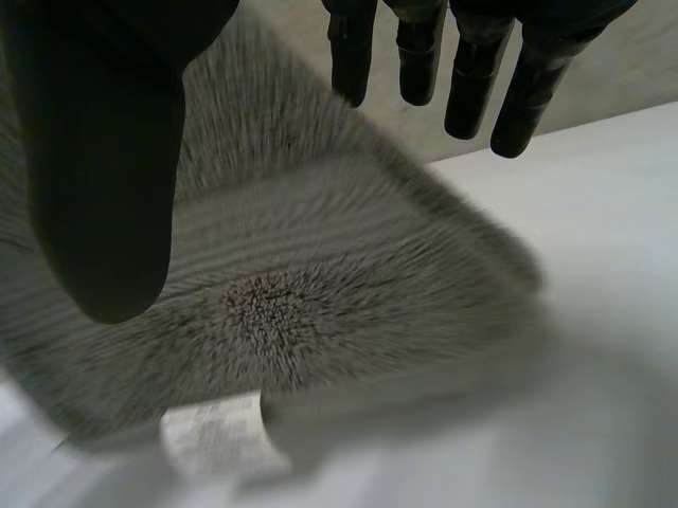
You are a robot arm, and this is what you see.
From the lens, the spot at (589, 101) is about 0.565 meters away.
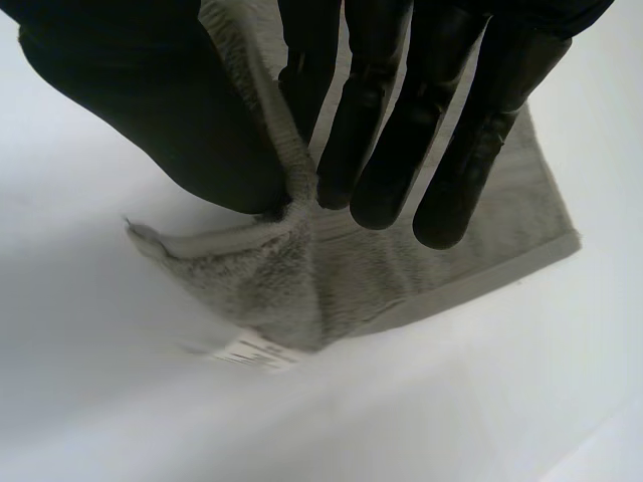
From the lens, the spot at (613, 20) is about 0.598 meters away.
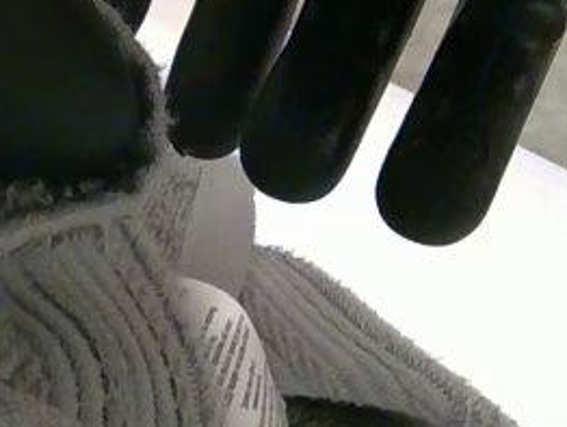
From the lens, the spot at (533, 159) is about 0.646 meters away.
